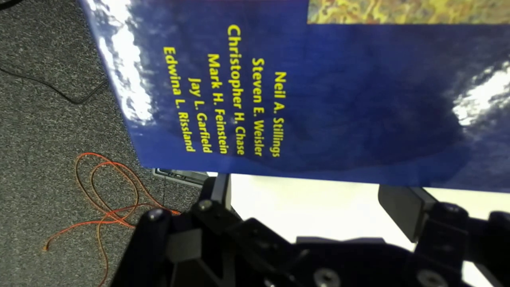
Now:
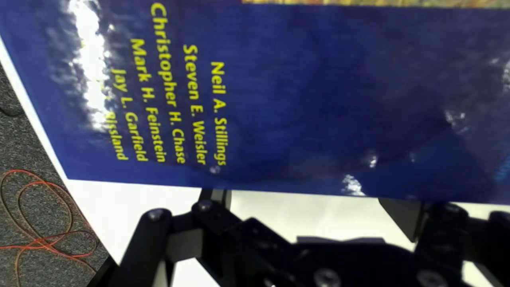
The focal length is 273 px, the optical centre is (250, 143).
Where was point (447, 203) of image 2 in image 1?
on the gripper
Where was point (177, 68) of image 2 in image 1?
moved
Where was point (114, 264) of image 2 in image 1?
hidden
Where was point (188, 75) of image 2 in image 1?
moved
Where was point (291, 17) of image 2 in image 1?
moved
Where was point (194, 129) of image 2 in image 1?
moved
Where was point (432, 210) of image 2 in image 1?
on the gripper
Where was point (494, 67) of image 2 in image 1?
out of view
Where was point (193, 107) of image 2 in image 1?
moved
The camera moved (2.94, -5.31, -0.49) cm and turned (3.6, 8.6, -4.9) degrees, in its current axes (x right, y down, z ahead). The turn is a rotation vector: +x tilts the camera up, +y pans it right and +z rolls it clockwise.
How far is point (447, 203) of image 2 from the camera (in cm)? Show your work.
In image 1: it moves with the camera, so can't triangulate
Estimated depth ≈ 11.4 cm
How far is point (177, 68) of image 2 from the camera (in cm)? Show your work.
In image 1: it moved, so can't triangulate
Estimated depth ≈ 9.5 cm
